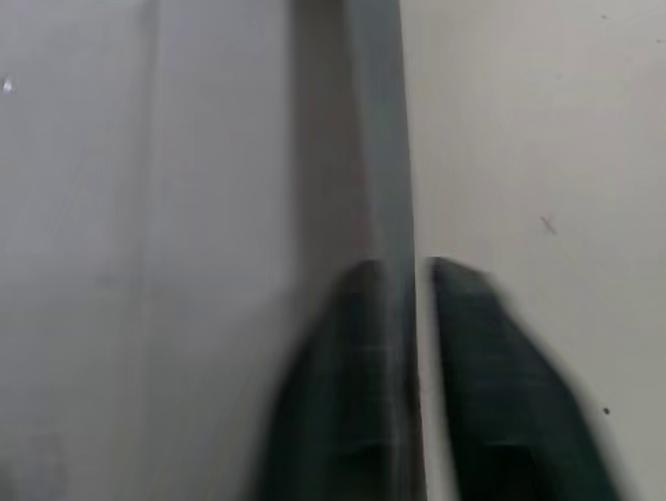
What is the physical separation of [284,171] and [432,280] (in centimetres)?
4.2

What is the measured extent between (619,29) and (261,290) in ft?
0.367

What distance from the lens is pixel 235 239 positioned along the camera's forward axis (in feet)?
0.363

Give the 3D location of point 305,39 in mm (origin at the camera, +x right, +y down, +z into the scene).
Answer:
(-6, -47, 120)

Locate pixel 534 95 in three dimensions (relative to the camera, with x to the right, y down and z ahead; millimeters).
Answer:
(49, -38, 129)

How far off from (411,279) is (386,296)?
0.020 m

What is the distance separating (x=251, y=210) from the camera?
112 millimetres

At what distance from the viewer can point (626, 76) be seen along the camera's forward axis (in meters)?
0.130

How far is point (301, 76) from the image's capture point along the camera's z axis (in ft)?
0.382

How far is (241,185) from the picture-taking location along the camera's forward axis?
11.3cm

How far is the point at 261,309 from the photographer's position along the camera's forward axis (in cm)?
10.4

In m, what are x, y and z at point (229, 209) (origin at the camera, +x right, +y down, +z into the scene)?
(-0.021, -0.009, 0.113)

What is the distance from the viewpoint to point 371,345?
7.5 centimetres

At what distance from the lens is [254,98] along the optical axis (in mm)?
116

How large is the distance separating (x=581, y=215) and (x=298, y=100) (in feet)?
0.227

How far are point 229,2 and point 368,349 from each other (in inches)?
3.52

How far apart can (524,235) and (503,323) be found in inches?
2.05

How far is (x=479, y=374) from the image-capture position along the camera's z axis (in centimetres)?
6.8
